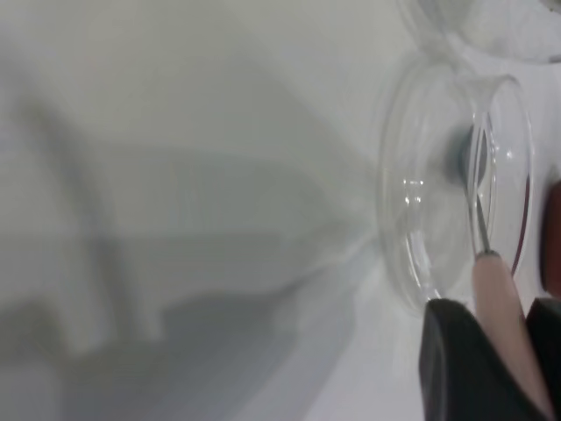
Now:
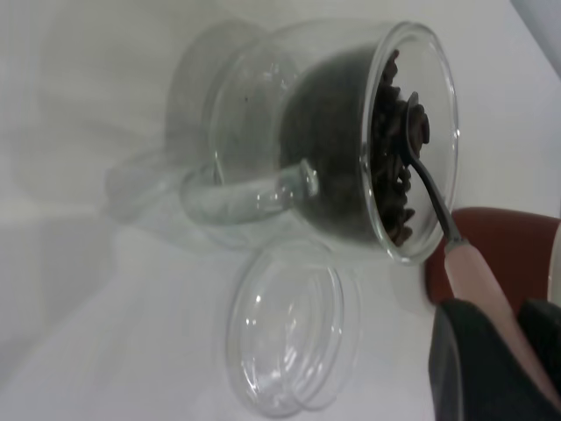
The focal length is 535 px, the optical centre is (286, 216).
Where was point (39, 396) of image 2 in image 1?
[173, 12]
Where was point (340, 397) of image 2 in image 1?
hidden
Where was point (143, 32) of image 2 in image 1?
out of view
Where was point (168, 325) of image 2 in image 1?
[333, 63]
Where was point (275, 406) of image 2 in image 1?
[415, 291]
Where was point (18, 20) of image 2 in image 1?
out of view
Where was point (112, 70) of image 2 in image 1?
out of view
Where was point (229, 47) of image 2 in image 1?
out of view
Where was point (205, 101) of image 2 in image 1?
out of view
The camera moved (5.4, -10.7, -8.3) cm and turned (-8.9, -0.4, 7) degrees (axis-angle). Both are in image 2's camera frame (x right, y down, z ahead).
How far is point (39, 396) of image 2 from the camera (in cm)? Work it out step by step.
Match in image 1: (173, 12)
Lens distortion: small
Without the rotation = (173, 12) rotated by (8.9, 0.4, -7) degrees = (138, -73)
Disparity in y = -73 - 396 = -469 px
Pixels from centre = -73 - 216 = -289 px
Depth = (focal length * move down - pixels from centre * move ahead) / disparity = (535 * (-10.7) - (-289) * (-8.3)) / (-469) = (-5724.5 - 2398.7) / (-469) = -8123.2 / (-469) = 17.3 cm
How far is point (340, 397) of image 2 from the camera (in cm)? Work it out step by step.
Match in image 1: hidden, so can't triangulate
Depth by eye ≈ 33.4 cm
